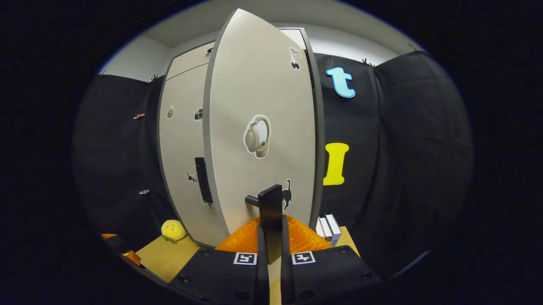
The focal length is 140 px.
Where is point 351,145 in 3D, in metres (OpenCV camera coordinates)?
(0.529, -0.078, 0.801)

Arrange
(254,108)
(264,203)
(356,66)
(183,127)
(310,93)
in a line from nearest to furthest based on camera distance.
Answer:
(264,203) < (254,108) < (310,93) < (183,127) < (356,66)

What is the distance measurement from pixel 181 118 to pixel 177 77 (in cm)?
19.2

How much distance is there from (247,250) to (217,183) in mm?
76

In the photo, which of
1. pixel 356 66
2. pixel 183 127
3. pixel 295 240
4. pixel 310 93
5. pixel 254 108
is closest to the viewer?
pixel 295 240

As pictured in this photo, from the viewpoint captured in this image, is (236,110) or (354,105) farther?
(354,105)

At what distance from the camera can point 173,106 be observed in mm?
328

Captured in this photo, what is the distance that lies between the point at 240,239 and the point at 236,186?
0.066 metres

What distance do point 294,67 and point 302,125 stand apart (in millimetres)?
138

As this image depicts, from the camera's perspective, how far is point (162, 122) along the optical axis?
342 millimetres

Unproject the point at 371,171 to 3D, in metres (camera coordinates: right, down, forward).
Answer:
(0.740, 0.132, 0.812)

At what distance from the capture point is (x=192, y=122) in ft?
1.080

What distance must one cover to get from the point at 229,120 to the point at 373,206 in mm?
1161

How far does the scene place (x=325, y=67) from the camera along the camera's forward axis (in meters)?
0.704

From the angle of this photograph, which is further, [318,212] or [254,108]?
[318,212]

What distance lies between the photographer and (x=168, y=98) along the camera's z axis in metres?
0.326

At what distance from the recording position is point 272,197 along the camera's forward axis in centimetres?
12.8

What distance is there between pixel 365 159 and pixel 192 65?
1.124 meters

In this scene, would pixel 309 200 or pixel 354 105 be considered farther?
pixel 354 105

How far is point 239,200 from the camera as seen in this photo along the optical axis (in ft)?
0.478

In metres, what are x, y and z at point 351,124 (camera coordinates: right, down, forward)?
(0.520, -0.236, 0.771)

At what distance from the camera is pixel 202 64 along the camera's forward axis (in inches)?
11.62

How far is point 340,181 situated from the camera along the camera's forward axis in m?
0.863
